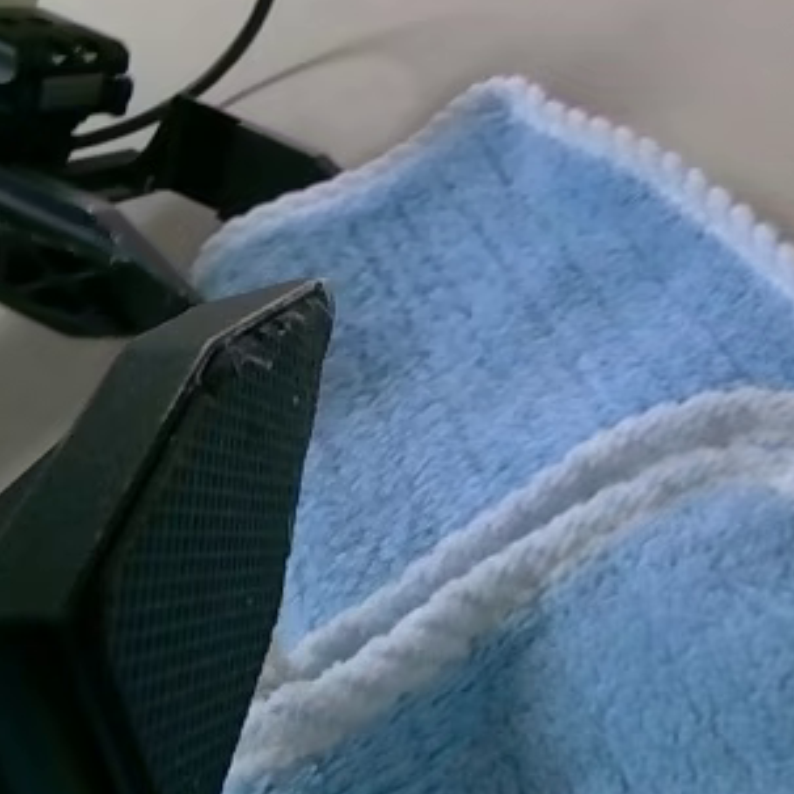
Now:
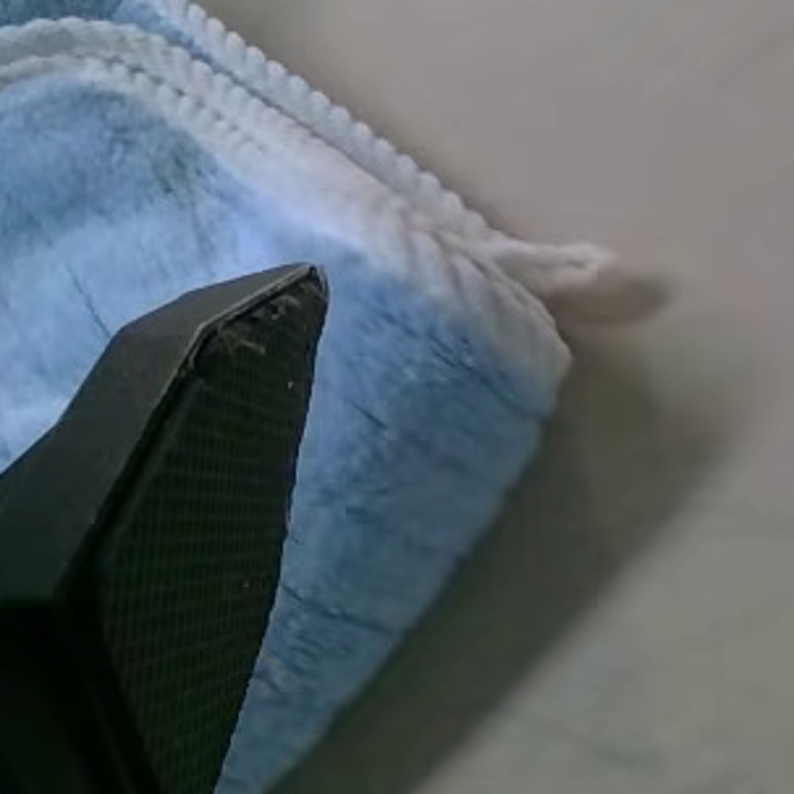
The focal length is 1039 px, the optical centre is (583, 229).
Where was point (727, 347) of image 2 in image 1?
out of view
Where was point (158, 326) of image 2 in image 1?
on the gripper
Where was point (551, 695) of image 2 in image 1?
out of view
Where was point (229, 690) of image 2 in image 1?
on the gripper
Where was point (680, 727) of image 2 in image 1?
out of view
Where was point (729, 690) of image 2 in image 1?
out of view
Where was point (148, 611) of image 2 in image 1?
on the gripper
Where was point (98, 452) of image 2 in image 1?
on the gripper
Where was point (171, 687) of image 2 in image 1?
on the gripper
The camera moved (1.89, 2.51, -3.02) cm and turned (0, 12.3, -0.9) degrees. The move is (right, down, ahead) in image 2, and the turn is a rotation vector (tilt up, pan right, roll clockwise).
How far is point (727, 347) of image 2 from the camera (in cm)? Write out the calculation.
Match in image 1: out of view, so can't triangulate
Depth by eye ≈ 16.7 cm
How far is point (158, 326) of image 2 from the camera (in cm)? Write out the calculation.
Match in image 1: it moves with the camera, so can't triangulate
Depth by eye ≈ 7.7 cm
